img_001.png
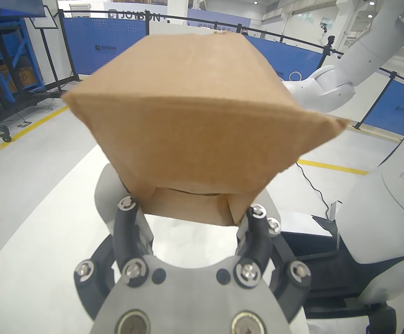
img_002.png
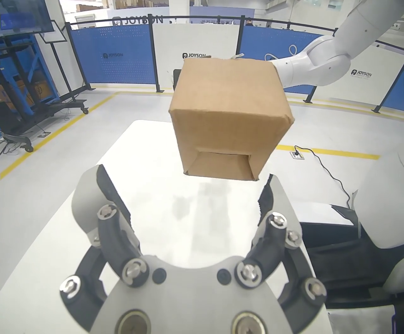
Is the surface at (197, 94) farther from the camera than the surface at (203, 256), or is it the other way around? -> the surface at (203, 256)
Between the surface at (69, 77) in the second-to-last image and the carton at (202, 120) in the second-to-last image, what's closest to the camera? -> the carton at (202, 120) in the second-to-last image
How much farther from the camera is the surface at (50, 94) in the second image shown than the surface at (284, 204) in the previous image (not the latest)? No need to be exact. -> 1.0 meters
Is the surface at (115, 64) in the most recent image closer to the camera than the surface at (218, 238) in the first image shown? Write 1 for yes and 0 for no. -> 0
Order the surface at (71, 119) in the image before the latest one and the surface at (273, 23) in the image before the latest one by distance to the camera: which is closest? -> the surface at (71, 119) in the image before the latest one
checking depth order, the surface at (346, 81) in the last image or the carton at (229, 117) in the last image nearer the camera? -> the carton at (229, 117) in the last image
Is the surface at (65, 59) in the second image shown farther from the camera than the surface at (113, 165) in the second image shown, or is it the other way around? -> the surface at (65, 59) in the second image shown
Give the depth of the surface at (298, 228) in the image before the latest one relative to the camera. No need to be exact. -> 0.7 meters
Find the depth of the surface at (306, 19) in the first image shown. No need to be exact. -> 3.1 meters
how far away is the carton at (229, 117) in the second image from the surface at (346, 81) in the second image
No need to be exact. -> 4.0 meters
